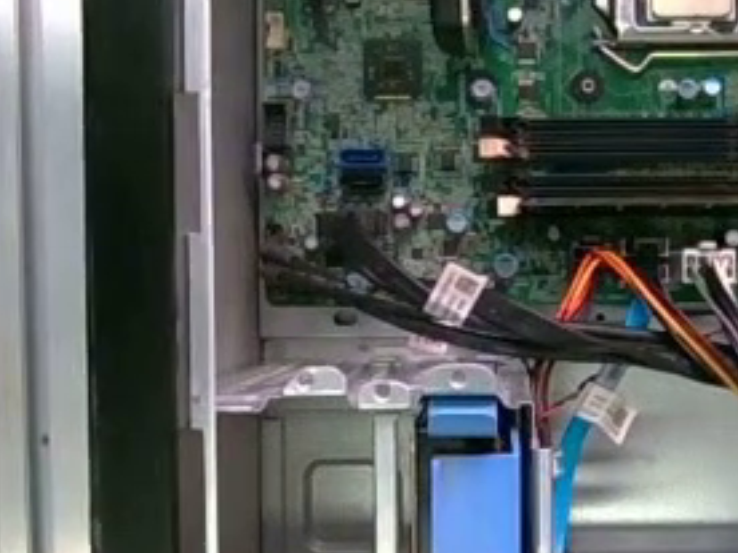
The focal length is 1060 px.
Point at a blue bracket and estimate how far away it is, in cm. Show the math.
Pixel: (477, 482)
Endpoints: (429, 480), (522, 480)
Apparent span = 522 - 429 = 93 px
True span ≈ 2.2 cm
Distance = focal length · true span / apparent span = 1060 · 2.2 / 93 = 25.1 cm
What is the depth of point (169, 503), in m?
0.233
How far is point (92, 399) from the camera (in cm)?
23.2
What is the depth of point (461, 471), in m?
0.250
